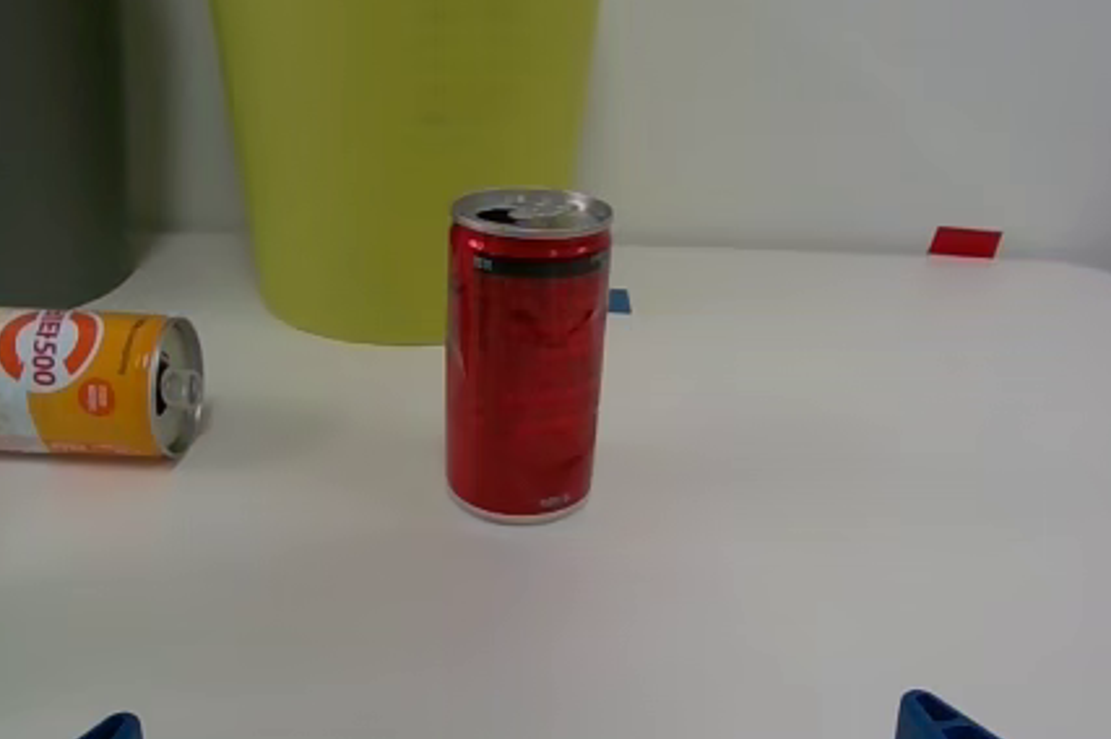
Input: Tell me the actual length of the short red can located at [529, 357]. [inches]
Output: 4 inches.
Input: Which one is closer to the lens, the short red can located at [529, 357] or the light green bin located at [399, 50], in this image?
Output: That would be the short red can.
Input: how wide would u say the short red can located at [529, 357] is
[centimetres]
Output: Best guess: 5 centimetres.
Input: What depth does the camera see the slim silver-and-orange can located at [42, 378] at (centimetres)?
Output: Looks like 35 centimetres.
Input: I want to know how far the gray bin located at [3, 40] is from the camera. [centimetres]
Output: Its depth is about 44 centimetres.
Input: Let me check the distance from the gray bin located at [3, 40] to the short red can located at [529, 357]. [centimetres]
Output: ~30 centimetres
